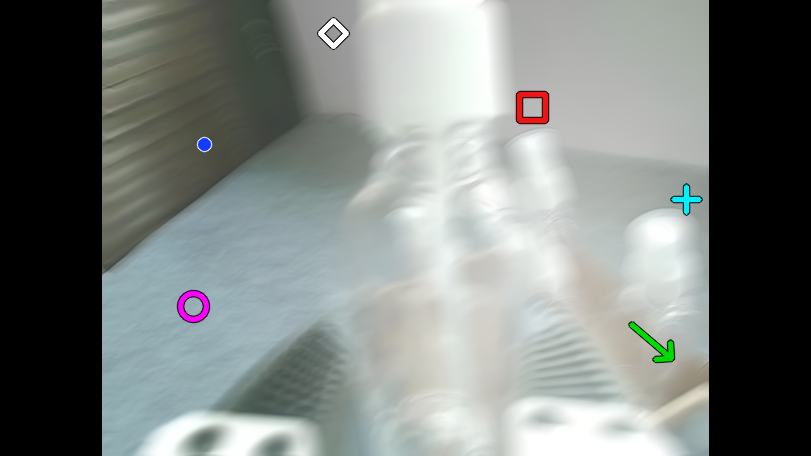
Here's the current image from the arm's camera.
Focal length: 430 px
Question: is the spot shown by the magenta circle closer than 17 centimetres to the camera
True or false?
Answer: false

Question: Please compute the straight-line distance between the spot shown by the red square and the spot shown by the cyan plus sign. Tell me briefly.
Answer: Best guess: 17.6 centimetres.

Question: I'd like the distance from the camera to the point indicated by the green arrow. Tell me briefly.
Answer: It's about 21.5 centimetres away.

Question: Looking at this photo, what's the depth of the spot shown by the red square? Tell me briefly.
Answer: Around 46.8 centimetres.

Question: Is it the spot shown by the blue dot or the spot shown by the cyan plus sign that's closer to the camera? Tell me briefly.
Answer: Closer: the spot shown by the cyan plus sign

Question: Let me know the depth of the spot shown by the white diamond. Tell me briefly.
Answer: Its depth is about 54.6 centimetres.

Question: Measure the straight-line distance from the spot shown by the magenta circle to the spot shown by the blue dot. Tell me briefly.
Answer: Approximately 24.5 centimetres.

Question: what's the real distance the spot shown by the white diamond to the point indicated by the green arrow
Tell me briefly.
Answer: Just about 50.6 centimetres.

